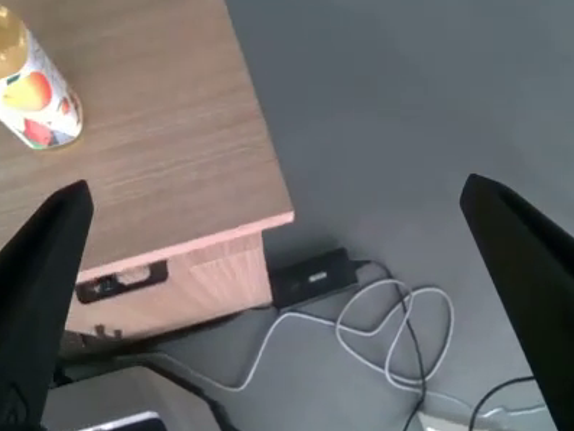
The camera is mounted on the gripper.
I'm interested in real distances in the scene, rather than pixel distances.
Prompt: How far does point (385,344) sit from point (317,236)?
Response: approx. 0.298 metres

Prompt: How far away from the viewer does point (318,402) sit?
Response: approx. 1.088 metres

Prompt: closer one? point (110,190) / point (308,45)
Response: point (110,190)

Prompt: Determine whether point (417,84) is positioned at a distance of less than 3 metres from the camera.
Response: yes

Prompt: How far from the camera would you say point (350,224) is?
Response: approx. 1.203 metres

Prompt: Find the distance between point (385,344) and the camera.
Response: approx. 1.127 metres

